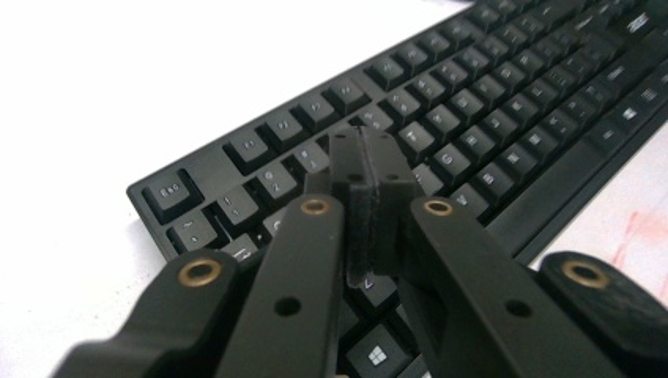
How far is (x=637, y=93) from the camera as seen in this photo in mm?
192

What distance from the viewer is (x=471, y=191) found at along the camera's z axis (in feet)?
0.495

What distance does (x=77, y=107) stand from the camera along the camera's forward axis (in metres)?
0.176

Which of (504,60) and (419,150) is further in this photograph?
(504,60)

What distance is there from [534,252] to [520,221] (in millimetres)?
14

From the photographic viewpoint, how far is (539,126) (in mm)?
173

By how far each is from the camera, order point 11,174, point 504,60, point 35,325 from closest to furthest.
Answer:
1. point 35,325
2. point 11,174
3. point 504,60

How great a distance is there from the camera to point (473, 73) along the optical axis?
187mm

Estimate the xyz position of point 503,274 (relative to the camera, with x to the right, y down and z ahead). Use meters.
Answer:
(0.030, 0.015, 0.060)

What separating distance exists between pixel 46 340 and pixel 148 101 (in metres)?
0.118

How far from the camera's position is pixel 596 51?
205 millimetres

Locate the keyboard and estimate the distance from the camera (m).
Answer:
(506, 103), 0.177 m

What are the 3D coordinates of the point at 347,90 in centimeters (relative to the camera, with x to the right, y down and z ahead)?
(0.7, -4.9, 17.1)

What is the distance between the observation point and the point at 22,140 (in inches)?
6.46

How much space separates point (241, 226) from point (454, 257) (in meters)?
0.091

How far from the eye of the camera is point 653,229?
6.79 inches

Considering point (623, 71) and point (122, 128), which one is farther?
point (623, 71)
